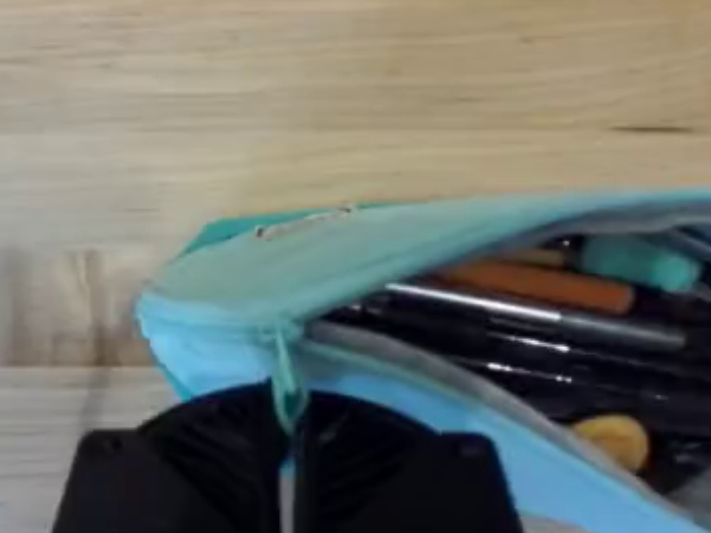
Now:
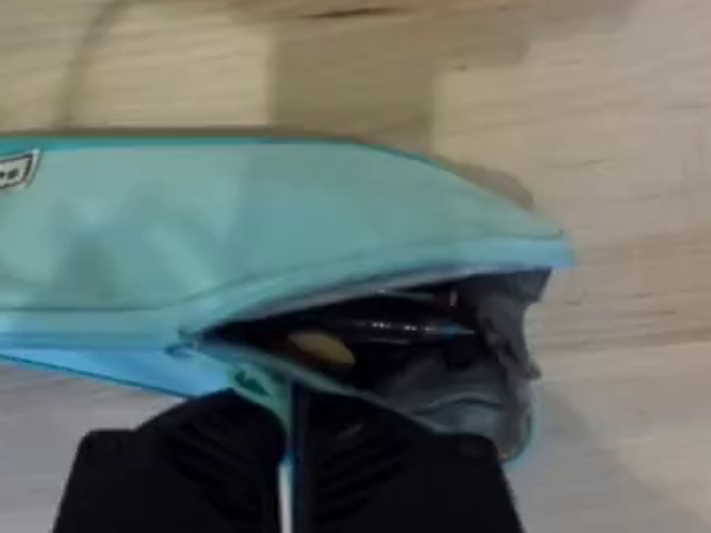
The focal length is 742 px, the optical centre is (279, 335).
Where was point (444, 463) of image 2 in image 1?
on the gripper
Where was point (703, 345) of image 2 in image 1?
out of view
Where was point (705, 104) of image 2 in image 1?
out of view
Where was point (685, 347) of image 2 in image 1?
out of view
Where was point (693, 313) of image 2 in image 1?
out of view
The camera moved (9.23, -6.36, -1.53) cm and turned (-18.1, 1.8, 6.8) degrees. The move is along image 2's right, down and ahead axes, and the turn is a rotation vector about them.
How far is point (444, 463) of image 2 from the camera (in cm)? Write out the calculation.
In image 1: it moves with the camera, so can't triangulate
Estimated depth ~ 16.3 cm
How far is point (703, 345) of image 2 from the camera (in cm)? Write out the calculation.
In image 1: out of view, so can't triangulate
Estimated depth ~ 29.8 cm
